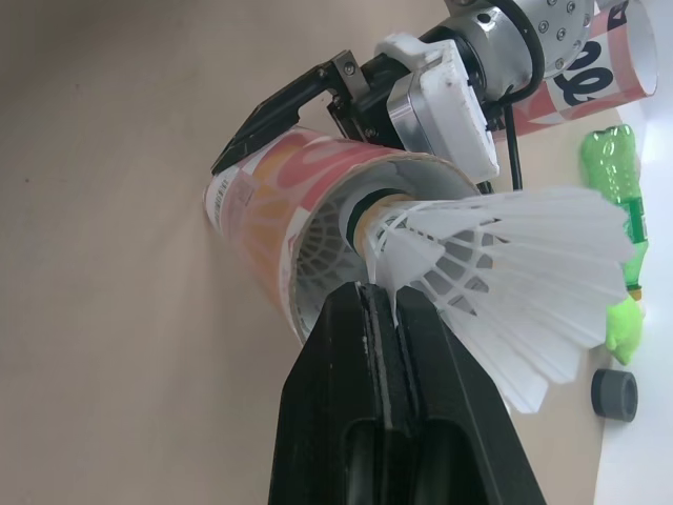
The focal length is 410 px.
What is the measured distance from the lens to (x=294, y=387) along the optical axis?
6.3 centimetres

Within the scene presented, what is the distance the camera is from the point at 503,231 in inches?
4.58

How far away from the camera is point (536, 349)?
0.126 metres

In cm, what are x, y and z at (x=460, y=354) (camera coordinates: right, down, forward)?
(2.0, 1.6, 6.7)

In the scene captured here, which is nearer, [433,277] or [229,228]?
[433,277]

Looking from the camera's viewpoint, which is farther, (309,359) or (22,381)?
(22,381)

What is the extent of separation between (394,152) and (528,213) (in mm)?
42

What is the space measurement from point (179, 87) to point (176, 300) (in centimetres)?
11.2

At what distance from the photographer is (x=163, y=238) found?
0.689 ft

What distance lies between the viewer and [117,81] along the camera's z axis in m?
0.196

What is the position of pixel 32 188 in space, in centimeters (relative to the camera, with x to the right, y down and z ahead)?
(-13.1, -2.8, 17.4)

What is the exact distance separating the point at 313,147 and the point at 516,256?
0.078 m

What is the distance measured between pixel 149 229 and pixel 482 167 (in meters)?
0.160

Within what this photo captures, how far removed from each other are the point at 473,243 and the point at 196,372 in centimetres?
16.6

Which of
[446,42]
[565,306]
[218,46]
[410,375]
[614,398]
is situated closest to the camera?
[410,375]

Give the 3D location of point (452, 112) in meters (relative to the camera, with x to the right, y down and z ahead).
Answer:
(0.044, -0.054, 0.155)

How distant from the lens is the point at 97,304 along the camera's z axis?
190mm

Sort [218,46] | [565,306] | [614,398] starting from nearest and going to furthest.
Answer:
[565,306]
[218,46]
[614,398]

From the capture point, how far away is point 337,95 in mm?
189

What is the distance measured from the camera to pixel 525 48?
7.19 inches

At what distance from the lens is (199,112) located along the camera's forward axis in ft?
0.732

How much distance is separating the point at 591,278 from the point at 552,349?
2.5 cm

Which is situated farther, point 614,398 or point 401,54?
point 614,398
